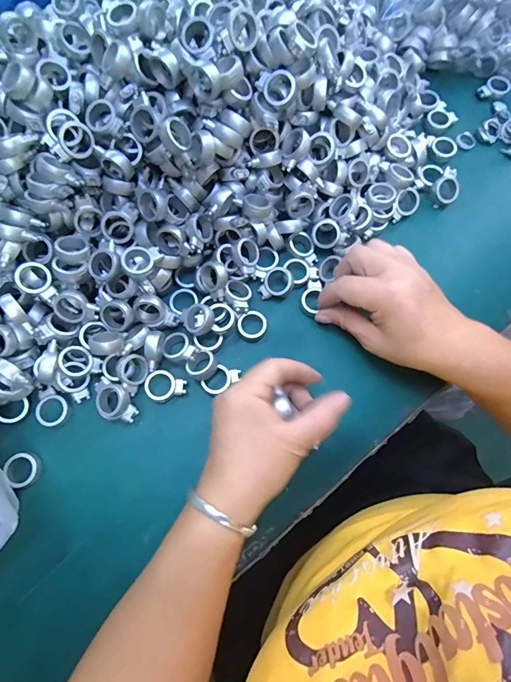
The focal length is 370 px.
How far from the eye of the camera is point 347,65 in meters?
0.312

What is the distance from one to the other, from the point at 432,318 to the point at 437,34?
1.137 ft

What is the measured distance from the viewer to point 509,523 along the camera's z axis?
0.688ft

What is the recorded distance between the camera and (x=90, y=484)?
0.299 meters

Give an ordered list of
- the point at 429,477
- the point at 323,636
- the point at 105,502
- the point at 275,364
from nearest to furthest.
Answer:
the point at 323,636 → the point at 275,364 → the point at 105,502 → the point at 429,477

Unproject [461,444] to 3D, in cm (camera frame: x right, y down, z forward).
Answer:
(22.2, 11.2, 39.8)

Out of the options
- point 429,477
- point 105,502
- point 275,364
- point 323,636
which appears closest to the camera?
point 323,636

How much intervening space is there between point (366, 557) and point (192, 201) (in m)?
0.301

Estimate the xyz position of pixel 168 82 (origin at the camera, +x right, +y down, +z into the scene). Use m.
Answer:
(-0.071, -0.209, 0.297)

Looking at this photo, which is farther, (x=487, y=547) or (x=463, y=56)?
(x=463, y=56)

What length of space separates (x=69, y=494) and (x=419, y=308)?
1.007ft

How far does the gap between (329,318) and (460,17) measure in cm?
36.3

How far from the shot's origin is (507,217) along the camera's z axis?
37.3 centimetres

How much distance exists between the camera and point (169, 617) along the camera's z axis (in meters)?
0.231

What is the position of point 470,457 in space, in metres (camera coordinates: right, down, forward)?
(0.237, 0.129, 0.405)

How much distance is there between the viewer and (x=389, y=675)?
0.178 metres

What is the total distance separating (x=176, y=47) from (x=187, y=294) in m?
0.191

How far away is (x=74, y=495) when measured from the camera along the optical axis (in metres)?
0.297

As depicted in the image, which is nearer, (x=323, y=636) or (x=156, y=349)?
(x=323, y=636)

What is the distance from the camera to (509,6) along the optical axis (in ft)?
1.249

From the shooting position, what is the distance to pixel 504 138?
39.3 centimetres

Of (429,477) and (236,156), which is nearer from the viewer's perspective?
(236,156)

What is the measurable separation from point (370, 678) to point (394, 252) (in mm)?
266
